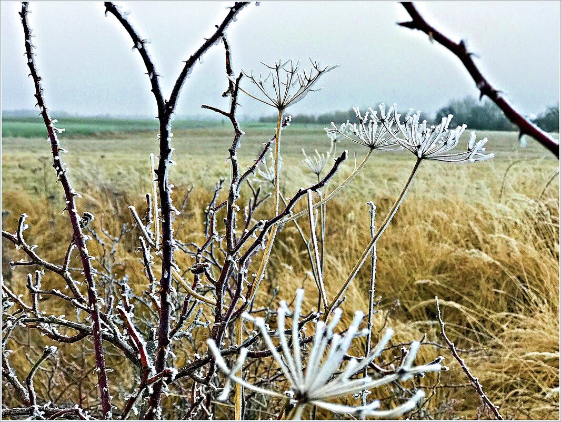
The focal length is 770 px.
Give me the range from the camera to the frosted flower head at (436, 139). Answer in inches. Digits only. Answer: 20.1
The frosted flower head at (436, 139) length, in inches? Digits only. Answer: 3.1
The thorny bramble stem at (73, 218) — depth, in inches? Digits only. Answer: 21.0
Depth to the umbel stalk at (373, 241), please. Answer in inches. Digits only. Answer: 19.3
